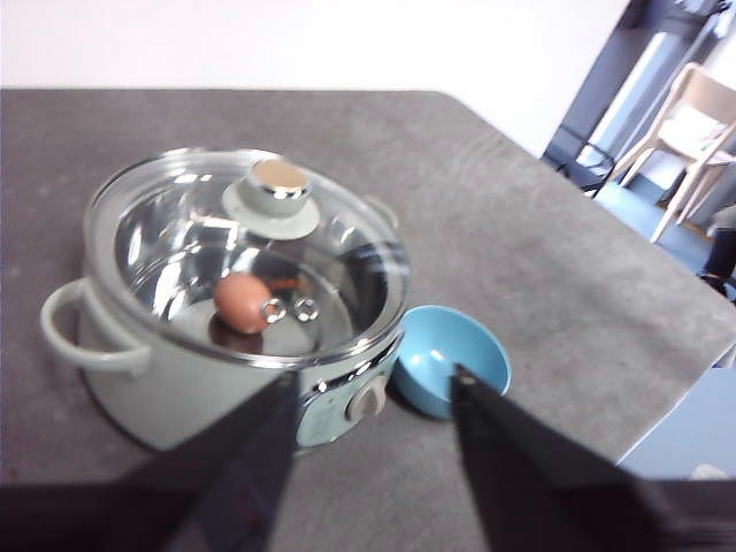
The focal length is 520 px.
To narrow the gap between the round knob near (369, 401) and the lid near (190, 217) by nudging only the lid, which side of the lid do you touch, left or right, in the camera's view? Format: JSON
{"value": "left"}

Suppose the wrist-camera picture is spun 180 degrees. Of the round knob or the lid, which ends up closer to the image's top? Format: JSON
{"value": "the round knob"}

Trimming one side off the image so that the egg near (242, 293) stays in, which side goes, the left or right? Format: JSON
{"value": "right"}

If you pull the lid toward the centre of the photo, on which side of it are you, left or right? Format: JSON
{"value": "right"}

Should the camera swing left or right to bring the egg near (242, 293) toward the centre of the view? Format: JSON
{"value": "left"}

